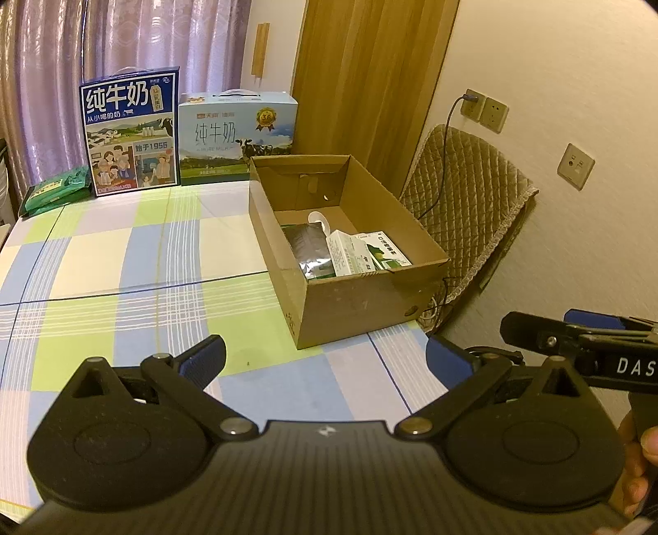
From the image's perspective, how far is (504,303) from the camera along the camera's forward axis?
81.1cm

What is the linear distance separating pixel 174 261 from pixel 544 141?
888 mm

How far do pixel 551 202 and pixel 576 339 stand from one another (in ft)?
2.33

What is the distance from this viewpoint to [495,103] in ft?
2.31

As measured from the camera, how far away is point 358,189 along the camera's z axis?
1.992 ft

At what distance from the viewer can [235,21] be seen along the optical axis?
1.07 m

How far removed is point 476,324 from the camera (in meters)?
0.92

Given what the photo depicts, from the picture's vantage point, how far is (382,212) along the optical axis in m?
0.54

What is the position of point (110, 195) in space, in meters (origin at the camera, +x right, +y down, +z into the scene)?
(-0.514, -0.162, 0.583)

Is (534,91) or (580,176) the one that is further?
(534,91)

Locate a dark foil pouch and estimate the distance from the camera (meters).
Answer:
[306, 243], 0.483 meters

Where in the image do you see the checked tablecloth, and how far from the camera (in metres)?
(123, 255), 0.467 metres

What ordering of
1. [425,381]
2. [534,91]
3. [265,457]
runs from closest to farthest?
[265,457] → [425,381] → [534,91]

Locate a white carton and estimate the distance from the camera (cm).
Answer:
(350,255), 44.1 cm

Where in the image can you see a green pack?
(58, 191)

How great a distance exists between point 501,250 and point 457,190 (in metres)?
0.22

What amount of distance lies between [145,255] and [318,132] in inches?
23.77

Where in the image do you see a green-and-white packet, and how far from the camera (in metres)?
(387, 251), 0.499 metres

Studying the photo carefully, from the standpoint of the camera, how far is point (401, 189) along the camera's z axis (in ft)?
3.78

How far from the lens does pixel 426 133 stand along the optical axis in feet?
3.23

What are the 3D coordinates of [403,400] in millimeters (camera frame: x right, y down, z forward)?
(101, 180, 369)

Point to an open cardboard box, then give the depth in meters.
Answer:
(354,305), 0.378 meters

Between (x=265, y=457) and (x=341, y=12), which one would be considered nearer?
(x=265, y=457)
